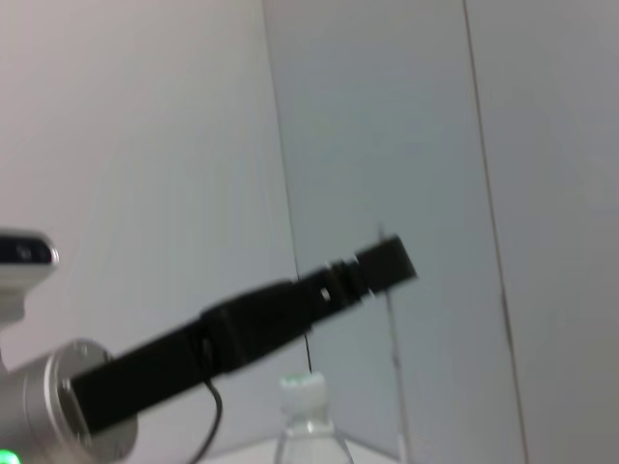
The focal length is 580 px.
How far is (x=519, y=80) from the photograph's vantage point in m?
0.498

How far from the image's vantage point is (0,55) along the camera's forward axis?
693 mm

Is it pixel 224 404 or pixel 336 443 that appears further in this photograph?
pixel 224 404

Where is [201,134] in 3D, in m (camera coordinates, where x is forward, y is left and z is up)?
(0.813, 0.158, 0.137)

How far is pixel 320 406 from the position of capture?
389mm

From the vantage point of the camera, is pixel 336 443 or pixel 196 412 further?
pixel 196 412

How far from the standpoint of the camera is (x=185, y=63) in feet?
2.635

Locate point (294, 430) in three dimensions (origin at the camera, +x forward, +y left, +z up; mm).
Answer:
(388, 14, -130)

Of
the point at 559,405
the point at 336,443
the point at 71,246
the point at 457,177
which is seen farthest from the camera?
the point at 71,246

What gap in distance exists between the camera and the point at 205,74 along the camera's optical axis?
0.818m

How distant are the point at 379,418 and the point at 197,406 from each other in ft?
0.816

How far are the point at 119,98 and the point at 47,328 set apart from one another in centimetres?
30.0

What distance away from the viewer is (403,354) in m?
0.678

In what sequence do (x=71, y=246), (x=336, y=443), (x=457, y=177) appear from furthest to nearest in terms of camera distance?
1. (x=71, y=246)
2. (x=457, y=177)
3. (x=336, y=443)

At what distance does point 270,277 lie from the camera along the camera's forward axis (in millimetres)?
860

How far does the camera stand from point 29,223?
0.703m

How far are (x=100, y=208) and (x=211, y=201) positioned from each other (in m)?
0.147

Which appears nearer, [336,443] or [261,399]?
[336,443]

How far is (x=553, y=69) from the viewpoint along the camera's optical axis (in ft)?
1.540

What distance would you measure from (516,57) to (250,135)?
43.9cm

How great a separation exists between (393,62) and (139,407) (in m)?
0.478

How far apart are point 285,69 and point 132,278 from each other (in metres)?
0.361

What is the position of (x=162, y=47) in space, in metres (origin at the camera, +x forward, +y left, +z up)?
(0.787, 0.204, 0.248)
